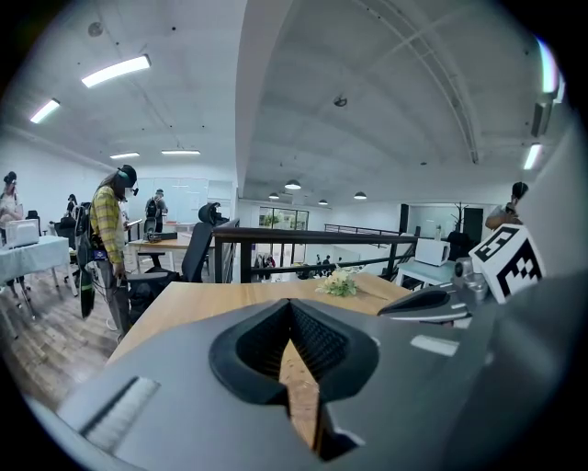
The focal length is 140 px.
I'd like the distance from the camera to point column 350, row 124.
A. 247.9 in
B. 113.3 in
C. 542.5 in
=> B
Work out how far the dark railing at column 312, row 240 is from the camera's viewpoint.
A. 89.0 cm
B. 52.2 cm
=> A
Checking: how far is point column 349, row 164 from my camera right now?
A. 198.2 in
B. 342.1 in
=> A
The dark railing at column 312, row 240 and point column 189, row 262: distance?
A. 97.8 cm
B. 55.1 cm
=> A
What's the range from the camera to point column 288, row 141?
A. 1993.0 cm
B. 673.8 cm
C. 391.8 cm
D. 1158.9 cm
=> C
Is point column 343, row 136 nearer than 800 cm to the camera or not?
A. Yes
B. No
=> A
